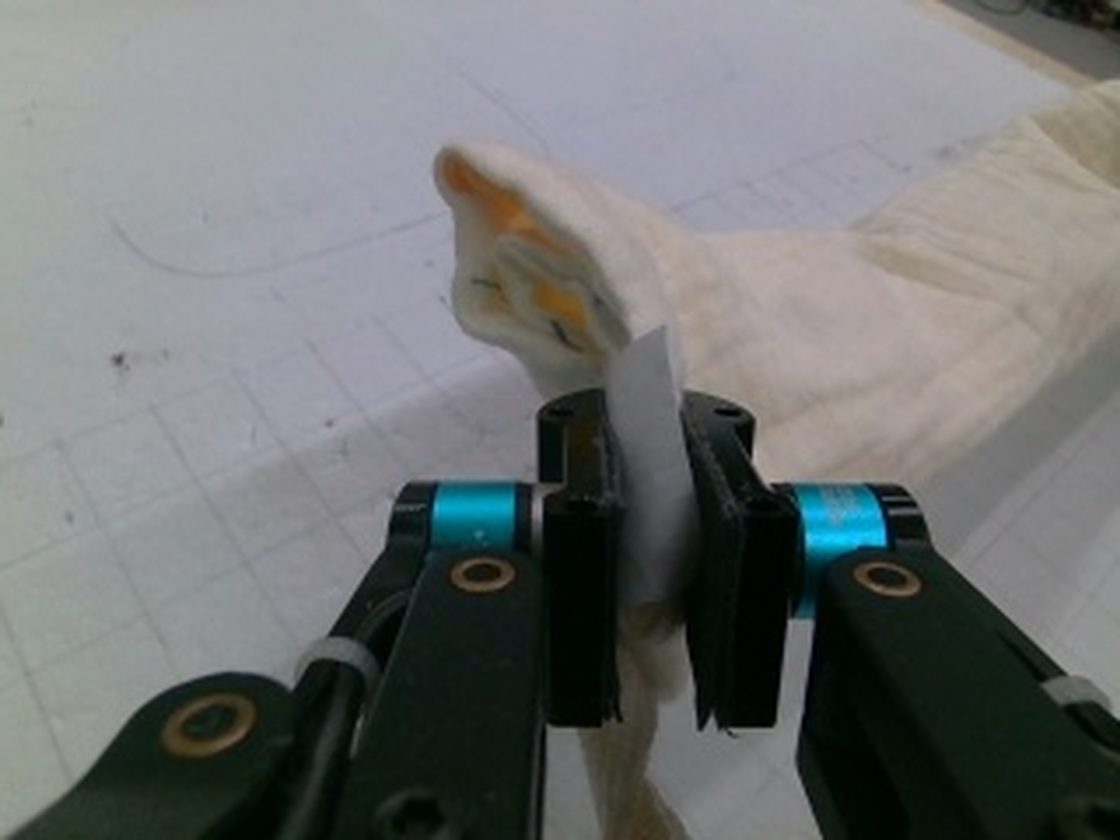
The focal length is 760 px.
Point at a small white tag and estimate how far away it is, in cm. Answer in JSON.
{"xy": [642, 393], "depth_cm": 9.6}
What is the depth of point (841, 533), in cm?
8.0
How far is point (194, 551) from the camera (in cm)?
15.4
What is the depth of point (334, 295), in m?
0.209
